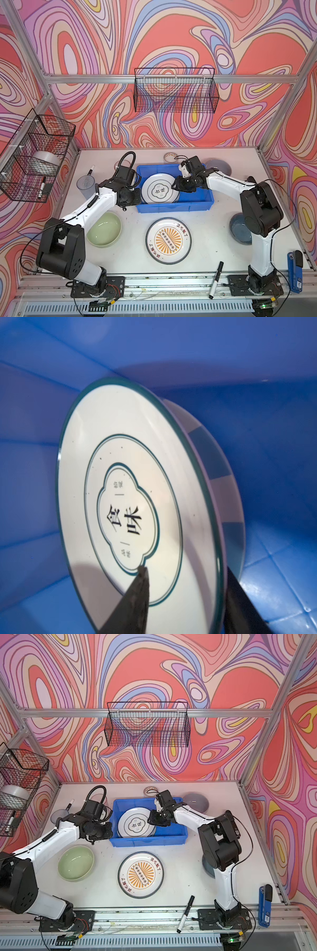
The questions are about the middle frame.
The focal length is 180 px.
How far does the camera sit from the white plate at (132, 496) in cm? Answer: 13 cm
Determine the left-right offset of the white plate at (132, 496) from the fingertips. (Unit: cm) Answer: left by 4 cm
